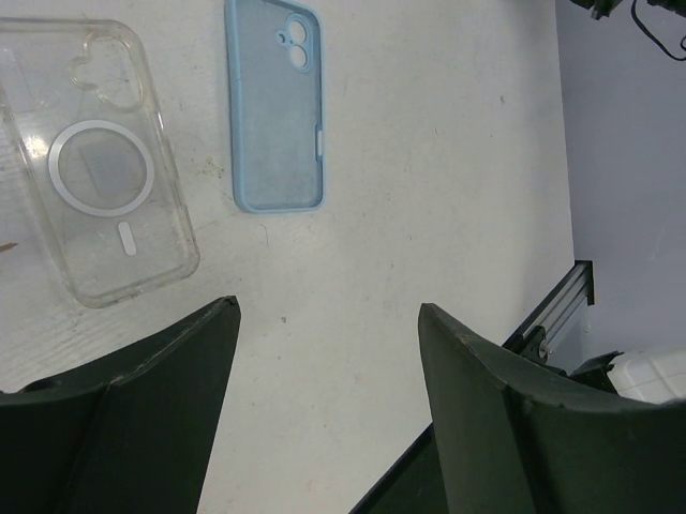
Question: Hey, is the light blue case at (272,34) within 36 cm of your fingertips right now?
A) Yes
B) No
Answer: A) Yes

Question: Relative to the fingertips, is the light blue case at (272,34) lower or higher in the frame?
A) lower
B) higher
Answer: B) higher

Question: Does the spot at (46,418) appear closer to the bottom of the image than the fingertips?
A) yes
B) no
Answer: A) yes

